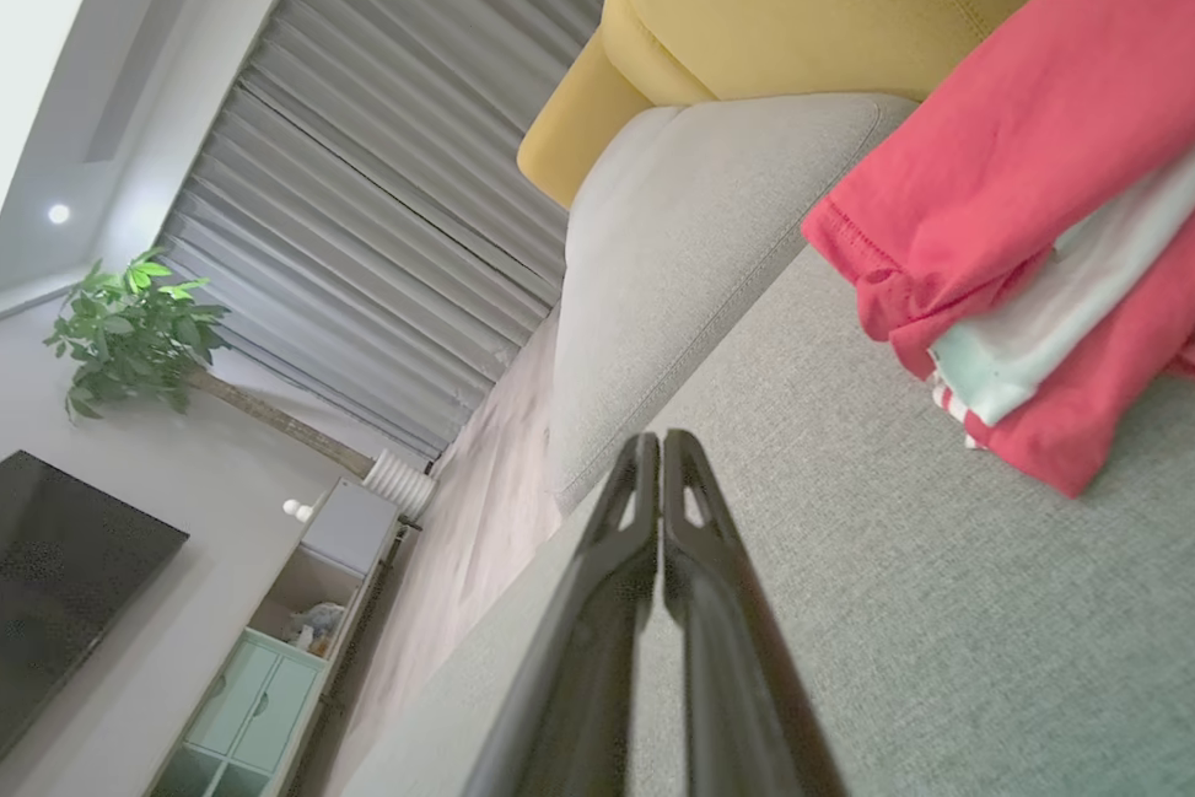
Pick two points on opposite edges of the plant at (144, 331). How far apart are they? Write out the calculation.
Physical span: about 82.9 cm
Edges: (45, 339), (220, 326)
Span in the image = sqrt((220 - 45)^2 + (339 - 326)^2) = 175 px
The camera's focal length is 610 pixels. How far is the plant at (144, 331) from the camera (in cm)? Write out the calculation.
Depth = focal length * physical span / span in the image = 610 * 82.9 / 175 = 289.0 cm
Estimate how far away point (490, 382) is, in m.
3.966
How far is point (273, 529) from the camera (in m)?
2.863
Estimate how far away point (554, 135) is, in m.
2.636
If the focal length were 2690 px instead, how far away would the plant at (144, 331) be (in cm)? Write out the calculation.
Depth = focal length * physical span / span in the image = 2690 * 82.9 / 175 = 1274.3 cm
